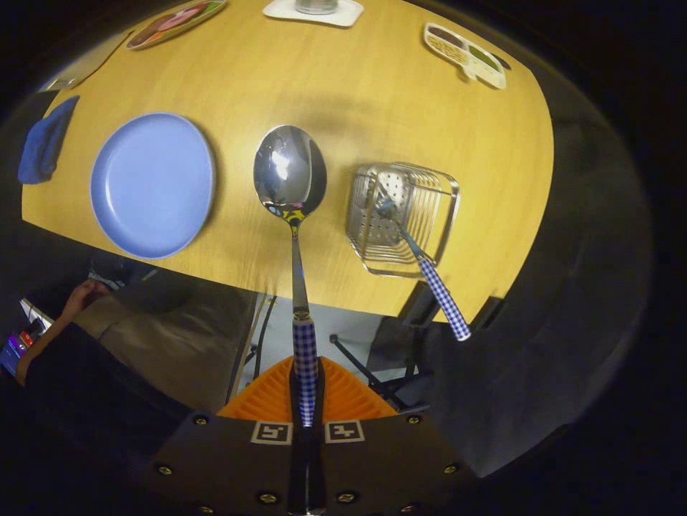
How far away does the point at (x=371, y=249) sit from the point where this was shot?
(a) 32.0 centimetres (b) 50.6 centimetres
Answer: a
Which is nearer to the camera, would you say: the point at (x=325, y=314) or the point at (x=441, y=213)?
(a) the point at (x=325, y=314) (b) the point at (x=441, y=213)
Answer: b
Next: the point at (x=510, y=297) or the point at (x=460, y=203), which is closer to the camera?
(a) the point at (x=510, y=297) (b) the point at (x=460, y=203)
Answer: b
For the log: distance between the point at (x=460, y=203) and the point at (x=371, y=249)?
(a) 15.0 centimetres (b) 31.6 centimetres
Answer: a
